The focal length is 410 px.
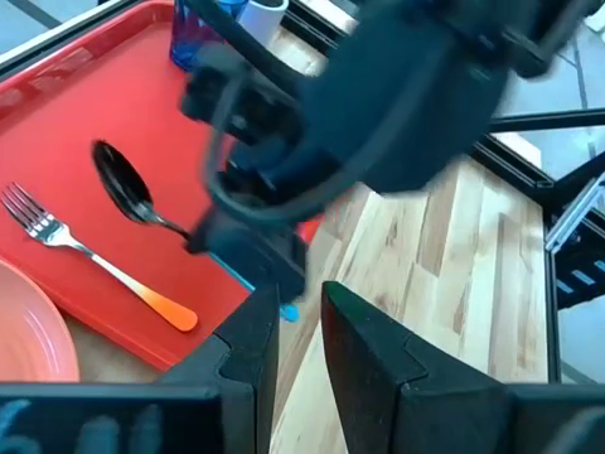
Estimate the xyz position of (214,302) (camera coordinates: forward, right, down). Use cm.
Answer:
(39.3, -8.6, 7.3)

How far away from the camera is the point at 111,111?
454 mm

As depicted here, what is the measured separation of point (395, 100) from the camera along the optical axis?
0.470 feet

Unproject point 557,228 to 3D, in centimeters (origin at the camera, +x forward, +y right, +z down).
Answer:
(74.0, 43.8, 0.4)

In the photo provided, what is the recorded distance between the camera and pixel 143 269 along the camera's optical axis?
1.234 feet

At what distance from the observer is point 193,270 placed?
399 millimetres

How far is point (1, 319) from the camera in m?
0.29

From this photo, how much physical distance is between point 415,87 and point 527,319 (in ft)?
1.87

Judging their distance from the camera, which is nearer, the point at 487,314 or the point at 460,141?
the point at 460,141

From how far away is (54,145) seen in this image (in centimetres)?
39.9

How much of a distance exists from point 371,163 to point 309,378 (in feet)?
0.99

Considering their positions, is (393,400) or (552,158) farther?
(552,158)

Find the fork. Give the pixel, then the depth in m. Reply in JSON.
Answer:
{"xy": [88, 252], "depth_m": 0.353}

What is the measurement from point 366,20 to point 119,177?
0.638 feet

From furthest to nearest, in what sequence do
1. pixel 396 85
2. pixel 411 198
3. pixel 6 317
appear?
pixel 411 198 → pixel 6 317 → pixel 396 85

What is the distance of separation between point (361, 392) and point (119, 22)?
1.895 ft

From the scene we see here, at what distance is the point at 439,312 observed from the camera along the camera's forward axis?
0.53 metres

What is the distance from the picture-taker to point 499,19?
13.1 cm
